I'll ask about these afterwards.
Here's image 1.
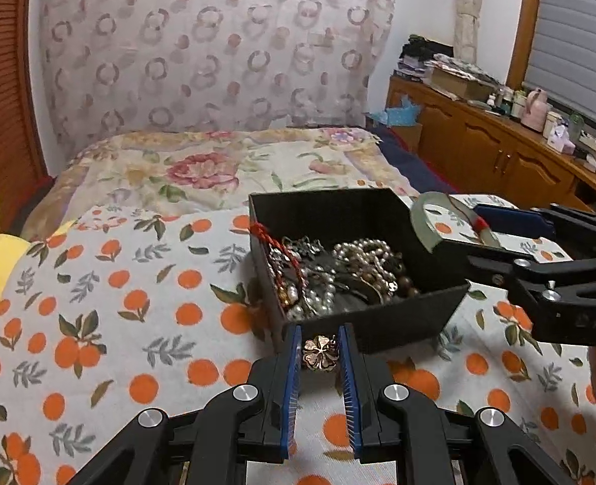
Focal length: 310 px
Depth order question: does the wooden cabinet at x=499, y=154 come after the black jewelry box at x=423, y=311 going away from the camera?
Yes
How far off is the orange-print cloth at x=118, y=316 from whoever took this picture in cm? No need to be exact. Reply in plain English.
Approximately 21 cm.
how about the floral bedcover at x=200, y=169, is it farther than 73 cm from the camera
Yes
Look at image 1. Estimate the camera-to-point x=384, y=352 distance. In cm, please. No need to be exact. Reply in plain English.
20 cm, roughly.
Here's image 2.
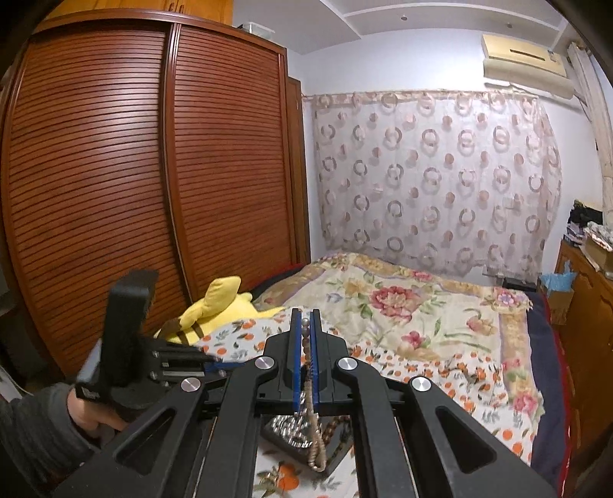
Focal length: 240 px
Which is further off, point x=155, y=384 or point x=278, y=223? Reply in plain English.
It would be point x=278, y=223.
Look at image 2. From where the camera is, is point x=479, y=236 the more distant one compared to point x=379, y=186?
No
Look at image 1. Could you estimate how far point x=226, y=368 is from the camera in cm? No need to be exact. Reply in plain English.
Looks like 19 cm.
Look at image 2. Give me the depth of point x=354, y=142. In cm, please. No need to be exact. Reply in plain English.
192 cm.
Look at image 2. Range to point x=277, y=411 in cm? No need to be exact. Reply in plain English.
Its depth is about 6 cm.
